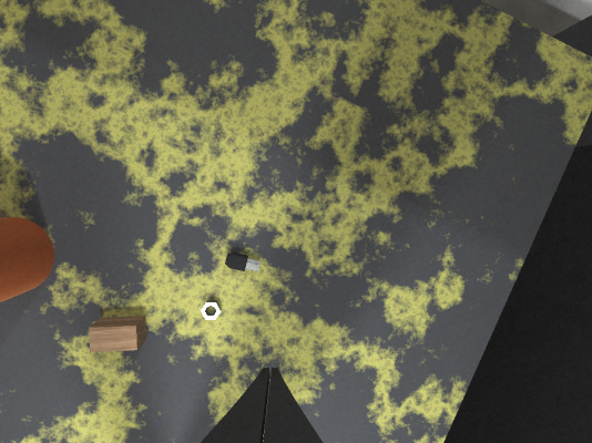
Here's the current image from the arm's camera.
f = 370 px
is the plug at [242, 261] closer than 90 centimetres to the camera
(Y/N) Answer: Y
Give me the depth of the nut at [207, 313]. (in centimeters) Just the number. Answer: 42.9
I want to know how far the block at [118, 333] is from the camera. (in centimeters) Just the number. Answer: 39.7
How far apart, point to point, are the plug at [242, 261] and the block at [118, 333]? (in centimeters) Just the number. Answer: 15.0
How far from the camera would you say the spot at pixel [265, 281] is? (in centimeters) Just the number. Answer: 43.7
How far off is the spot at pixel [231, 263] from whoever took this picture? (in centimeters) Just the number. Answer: 41.8
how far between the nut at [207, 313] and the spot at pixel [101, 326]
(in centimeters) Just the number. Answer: 11.1
